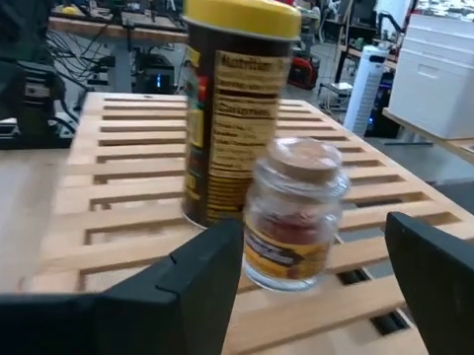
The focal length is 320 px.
- Is the tiny jar's width bigger than 0.06 metres? (yes/no)
- No.
- From end to end, how long is the tiny jar (metres)? Tell me briefly.
- About 0.066 metres.
- Quick one: depth of the tiny jar (metres)? Tell me briefly.
- Close to 0.118 metres.
